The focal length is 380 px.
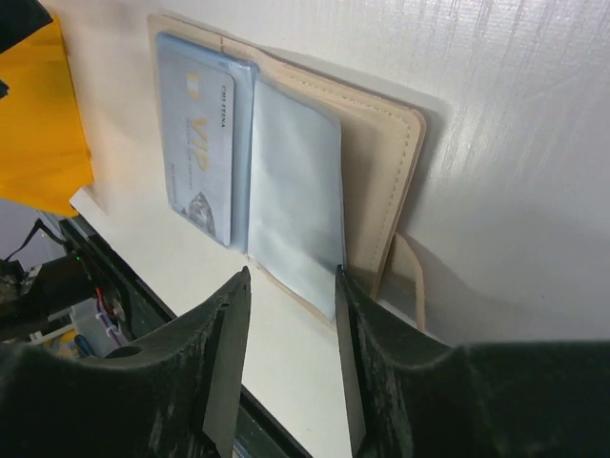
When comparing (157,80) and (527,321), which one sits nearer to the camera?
(527,321)

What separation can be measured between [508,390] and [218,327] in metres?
0.073

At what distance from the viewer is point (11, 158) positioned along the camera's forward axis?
299mm

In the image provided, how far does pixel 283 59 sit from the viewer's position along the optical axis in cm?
14.1

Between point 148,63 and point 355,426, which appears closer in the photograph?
point 355,426

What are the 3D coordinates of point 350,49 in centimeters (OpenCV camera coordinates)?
(1.4, -5.8, 11.9)

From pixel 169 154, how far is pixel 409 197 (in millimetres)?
144

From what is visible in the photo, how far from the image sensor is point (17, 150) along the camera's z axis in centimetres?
30.0

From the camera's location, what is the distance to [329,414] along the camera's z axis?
203mm

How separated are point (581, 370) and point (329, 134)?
11.5cm

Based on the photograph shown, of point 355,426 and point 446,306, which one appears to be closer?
point 355,426

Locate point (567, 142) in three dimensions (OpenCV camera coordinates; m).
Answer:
(0.061, -0.021, 0.087)

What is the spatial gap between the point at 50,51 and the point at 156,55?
0.532 feet

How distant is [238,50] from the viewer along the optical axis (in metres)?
0.156

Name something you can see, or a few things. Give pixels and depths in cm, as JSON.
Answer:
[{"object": "card", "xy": [200, 143], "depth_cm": 18.4}, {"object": "bare panel", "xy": [296, 191], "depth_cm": 16.0}]

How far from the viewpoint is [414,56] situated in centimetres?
10.6

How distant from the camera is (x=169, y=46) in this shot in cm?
17.7

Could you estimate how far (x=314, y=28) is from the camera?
0.414 ft
